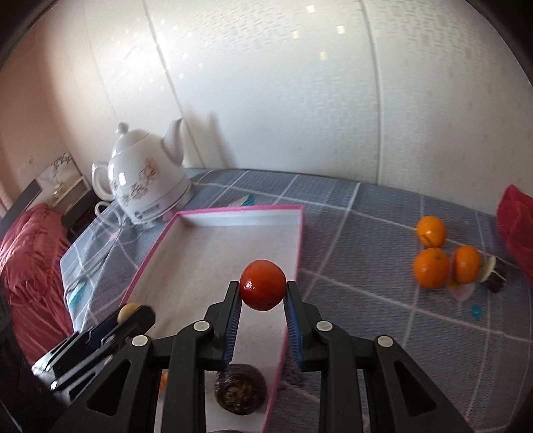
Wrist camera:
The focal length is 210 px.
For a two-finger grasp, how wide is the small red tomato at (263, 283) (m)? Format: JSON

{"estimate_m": 0.025}

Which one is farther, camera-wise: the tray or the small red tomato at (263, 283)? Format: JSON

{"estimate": "tray"}

